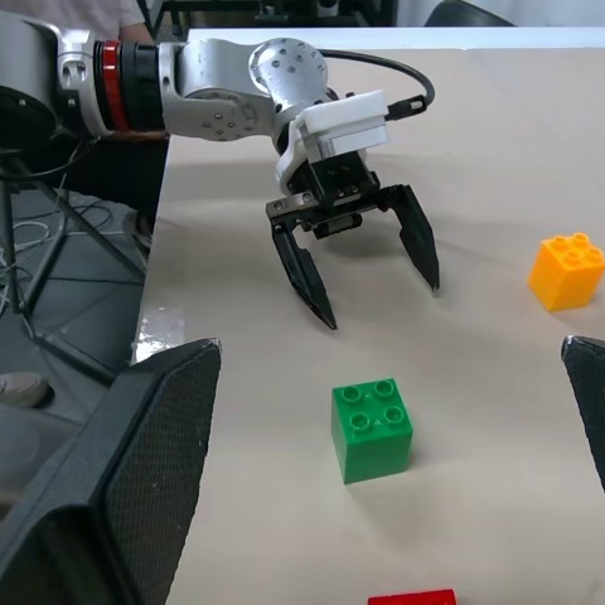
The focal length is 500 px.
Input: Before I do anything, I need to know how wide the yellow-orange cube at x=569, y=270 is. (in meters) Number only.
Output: 0.041
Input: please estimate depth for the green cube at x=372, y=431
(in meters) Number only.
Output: 0.216
